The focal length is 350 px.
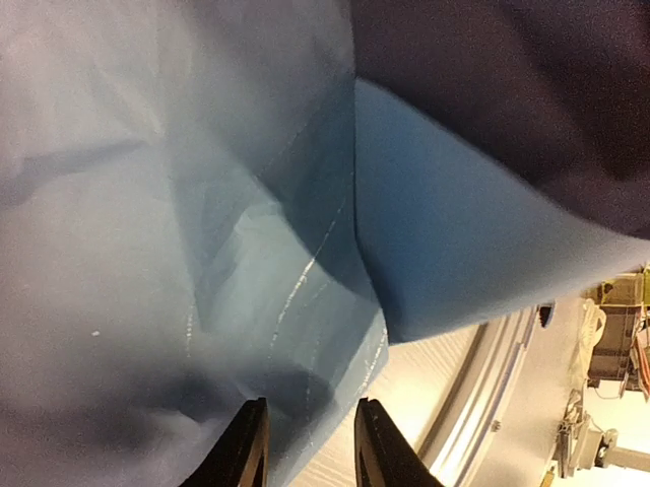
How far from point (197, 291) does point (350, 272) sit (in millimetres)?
72

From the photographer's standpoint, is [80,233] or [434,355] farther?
[434,355]

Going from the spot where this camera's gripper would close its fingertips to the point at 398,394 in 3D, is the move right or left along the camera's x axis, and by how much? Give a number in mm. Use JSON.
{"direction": "right", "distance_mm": 49}

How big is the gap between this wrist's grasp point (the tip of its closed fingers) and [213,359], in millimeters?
45

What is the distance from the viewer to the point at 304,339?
142 millimetres

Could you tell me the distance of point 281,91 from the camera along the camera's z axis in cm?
13.5

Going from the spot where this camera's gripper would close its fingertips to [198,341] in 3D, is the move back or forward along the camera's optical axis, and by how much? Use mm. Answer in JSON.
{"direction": "forward", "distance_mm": 21}

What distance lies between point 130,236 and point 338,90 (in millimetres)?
113

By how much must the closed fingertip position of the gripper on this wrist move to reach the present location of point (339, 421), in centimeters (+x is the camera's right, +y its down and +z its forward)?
(1.1, 4.1, 6.4)

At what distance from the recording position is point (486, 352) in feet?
0.810

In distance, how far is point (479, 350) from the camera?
247 mm

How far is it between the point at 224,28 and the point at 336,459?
0.212 m

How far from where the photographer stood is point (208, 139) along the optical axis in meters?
0.117

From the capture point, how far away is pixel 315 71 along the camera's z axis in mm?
146

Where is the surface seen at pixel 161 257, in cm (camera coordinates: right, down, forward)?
(-5.1, 0.7, 10.7)

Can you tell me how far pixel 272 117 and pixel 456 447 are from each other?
257mm

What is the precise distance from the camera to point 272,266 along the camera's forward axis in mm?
133

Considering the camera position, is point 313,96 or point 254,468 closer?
point 254,468

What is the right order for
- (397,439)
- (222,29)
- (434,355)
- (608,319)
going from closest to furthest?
(397,439), (222,29), (434,355), (608,319)

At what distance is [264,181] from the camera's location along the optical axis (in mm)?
131

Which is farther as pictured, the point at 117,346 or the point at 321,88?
the point at 321,88

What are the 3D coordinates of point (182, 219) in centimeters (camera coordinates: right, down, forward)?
(-4.6, -0.6, 11.1)

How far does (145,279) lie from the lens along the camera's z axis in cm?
10.3

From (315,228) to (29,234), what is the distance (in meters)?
0.108

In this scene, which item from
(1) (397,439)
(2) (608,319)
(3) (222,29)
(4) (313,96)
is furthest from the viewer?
(2) (608,319)

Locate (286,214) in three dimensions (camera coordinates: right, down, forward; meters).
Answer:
(-0.012, -0.009, 0.137)

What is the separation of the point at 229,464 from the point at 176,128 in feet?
0.340
